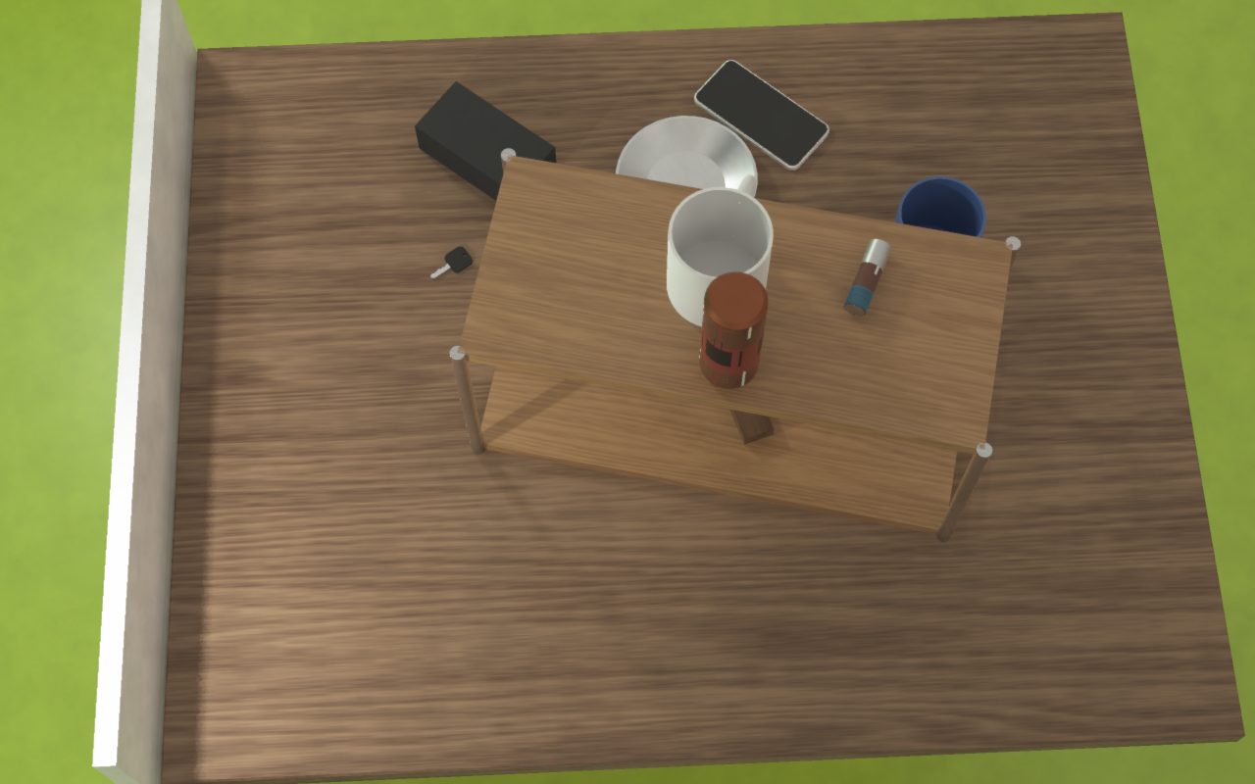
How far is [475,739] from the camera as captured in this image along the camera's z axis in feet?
5.895

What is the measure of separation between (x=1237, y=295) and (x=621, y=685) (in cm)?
139.7

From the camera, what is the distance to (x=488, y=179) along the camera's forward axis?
1982 millimetres

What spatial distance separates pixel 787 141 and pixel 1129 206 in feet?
1.209

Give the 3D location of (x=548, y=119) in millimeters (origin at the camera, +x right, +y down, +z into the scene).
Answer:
(-86, -297, 2056)

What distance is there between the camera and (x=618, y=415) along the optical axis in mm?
1907

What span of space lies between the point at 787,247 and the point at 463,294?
0.404 meters

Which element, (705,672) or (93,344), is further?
(93,344)

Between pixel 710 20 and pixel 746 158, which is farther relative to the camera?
pixel 710 20

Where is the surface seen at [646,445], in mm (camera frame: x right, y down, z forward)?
(19, 53, 1895)

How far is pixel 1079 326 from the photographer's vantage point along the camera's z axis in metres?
1.959

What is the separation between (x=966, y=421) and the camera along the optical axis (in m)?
1.661

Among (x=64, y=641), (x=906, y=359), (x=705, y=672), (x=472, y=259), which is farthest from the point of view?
(x=64, y=641)

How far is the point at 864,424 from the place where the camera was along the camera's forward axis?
5.448ft

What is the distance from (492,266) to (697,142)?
40.0 centimetres

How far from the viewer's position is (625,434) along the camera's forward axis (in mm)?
1899

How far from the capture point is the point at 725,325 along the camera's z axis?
1554 mm
